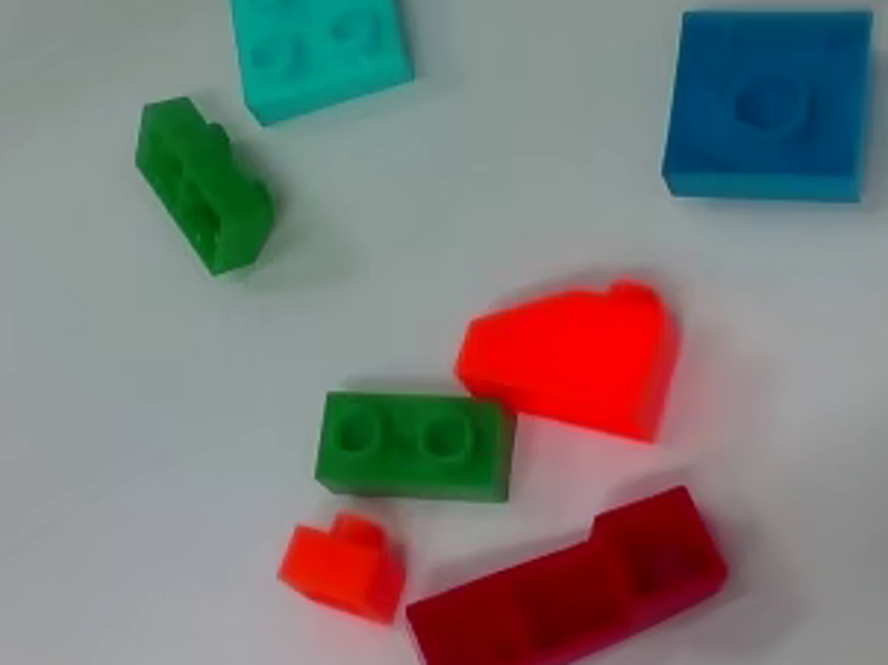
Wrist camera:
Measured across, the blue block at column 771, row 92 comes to 32 mm.
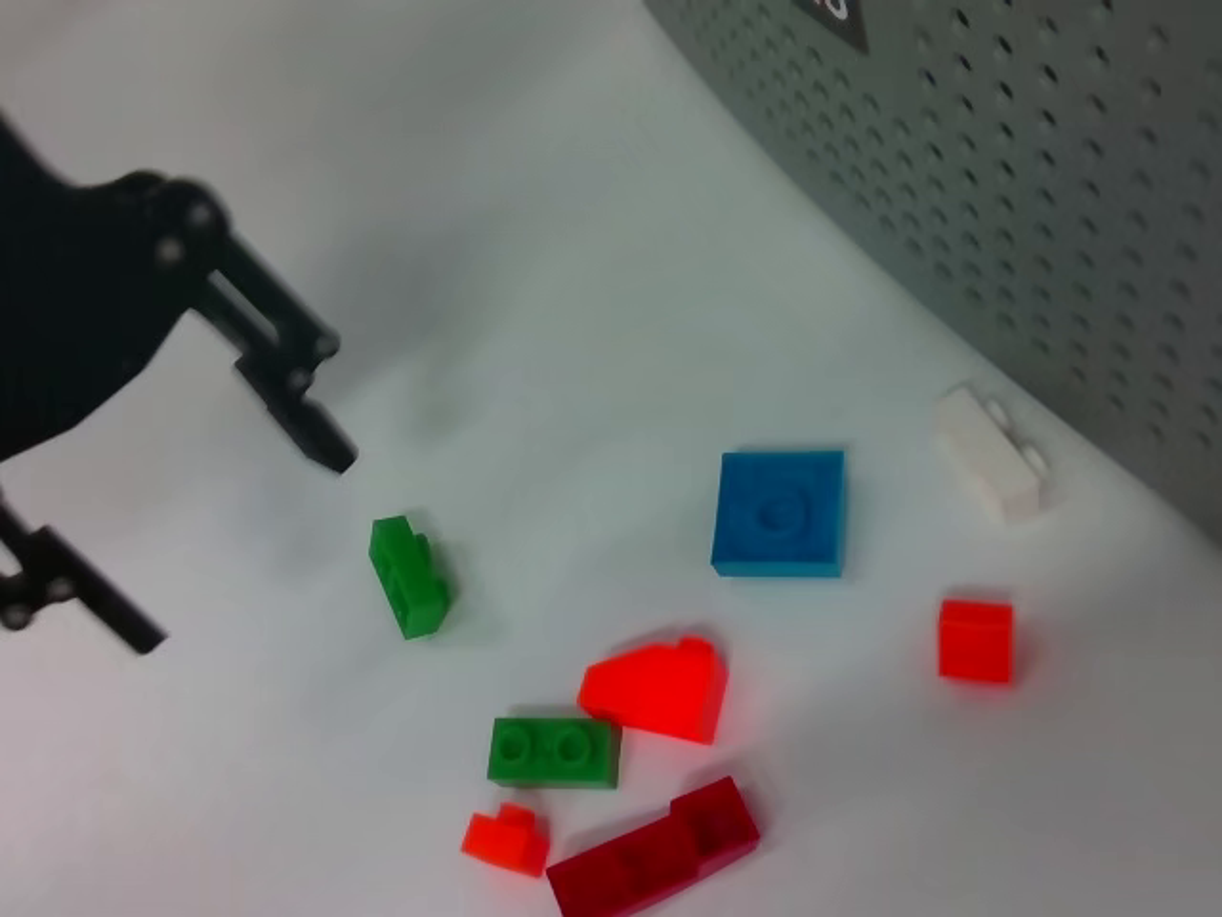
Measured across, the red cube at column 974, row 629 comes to 16 mm.
